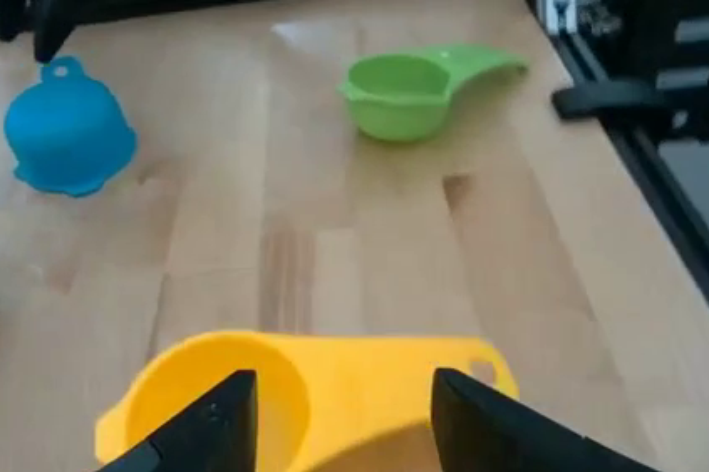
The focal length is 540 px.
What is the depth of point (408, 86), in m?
0.300
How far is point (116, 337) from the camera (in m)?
0.241
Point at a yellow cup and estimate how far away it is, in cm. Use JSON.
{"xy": [342, 385], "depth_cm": 17.4}
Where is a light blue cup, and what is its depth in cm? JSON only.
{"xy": [69, 134], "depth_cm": 29.3}
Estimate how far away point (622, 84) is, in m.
0.299
